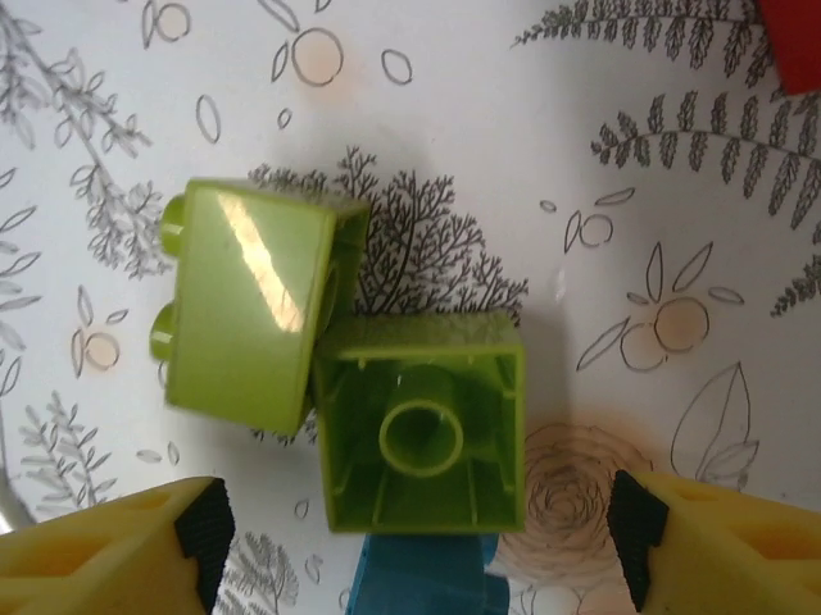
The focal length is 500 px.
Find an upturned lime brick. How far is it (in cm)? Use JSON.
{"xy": [423, 428], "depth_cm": 8.8}
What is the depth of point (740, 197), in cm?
8.7
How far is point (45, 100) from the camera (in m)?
0.090
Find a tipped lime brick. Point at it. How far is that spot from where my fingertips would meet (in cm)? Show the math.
Where the fingertips would meet: pixel (420, 497), depth ≈ 9.3 cm
Tipped lime brick: pixel (249, 308), depth ≈ 6.5 cm
Forward = object depth - fingertip depth = 6.5 - 9.3 = -2.8 cm
Right of the fingertips ≈ -2.3 cm
Down from the fingertips ≈ -3.5 cm
Distance = √(forward² + right² + down²) = √((-2.8)² + (-2.3)² + (-3.5)²) = 5.0 cm
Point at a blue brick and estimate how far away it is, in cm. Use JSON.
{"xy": [429, 578], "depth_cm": 7.7}
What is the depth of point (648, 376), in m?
0.096
